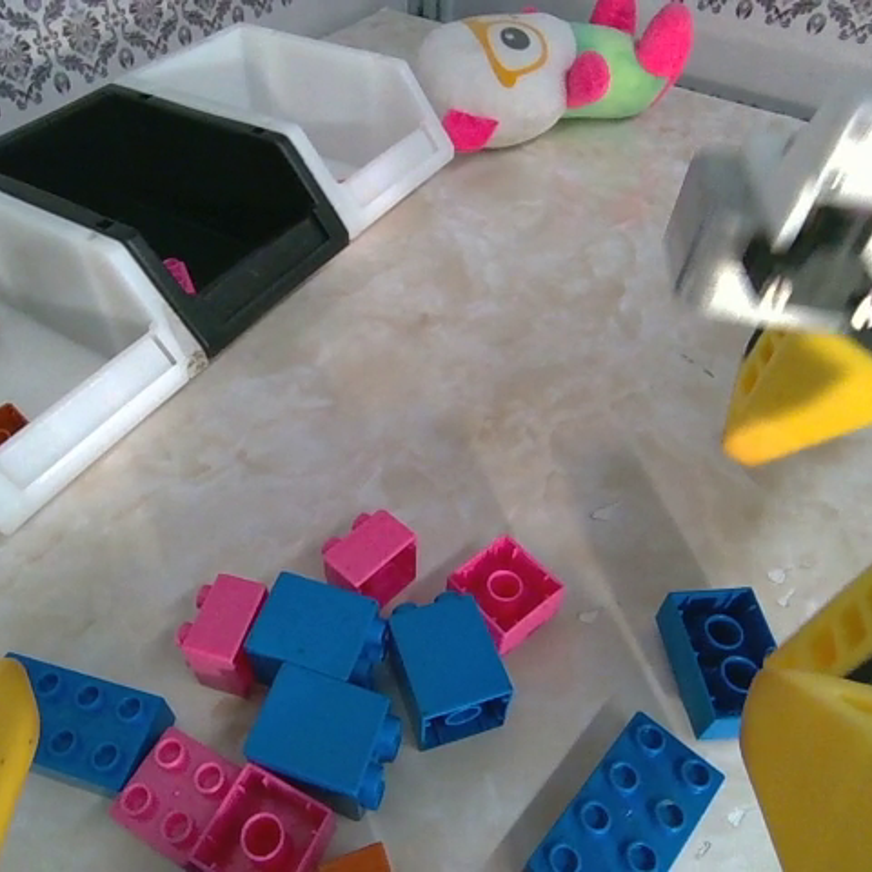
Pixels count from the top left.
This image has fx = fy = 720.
Q: If a marble started at the blue block near (x=640, y=803) and rolled straight toward the right edge of the photo, would it cross the photo's centre line?
1) no
2) yes
A: 1) no
Q: Treating the image as a 2D array with row 0 at the bottom, is the blue block near (x=640, y=803) in a lower-numbered row than the pink brick near (x=511, y=585)?
1) no
2) yes
A: 2) yes
Q: If the arm jogs its gripper a bit to the right in the camera image, does that move it toward or away from the blue block near (x=640, y=803)?
1) away from
2) toward
A: 2) toward
